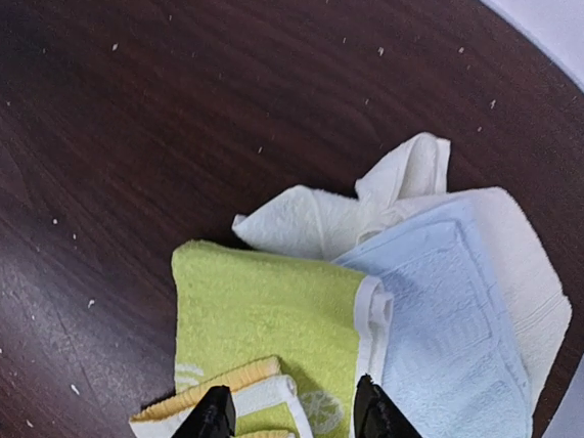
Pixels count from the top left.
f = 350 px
Checking: how far is pixel column 285, row 158 from my camera right now?
[A] 239mm
[B] 627mm
[C] 387mm
Answer: A
How much distance separates the camera from pixel column 187, row 87?
[A] 241mm
[B] 149mm
[C] 389mm
[D] 92mm
Answer: A
How far into the scene is pixel column 541, row 242, counting from the camera?
[A] 168mm
[B] 248mm
[C] 368mm
[D] 113mm
Answer: B
Is pixel column 125, row 126 further away from the camera than pixel column 275, row 402?
[A] No
[B] Yes
Answer: B
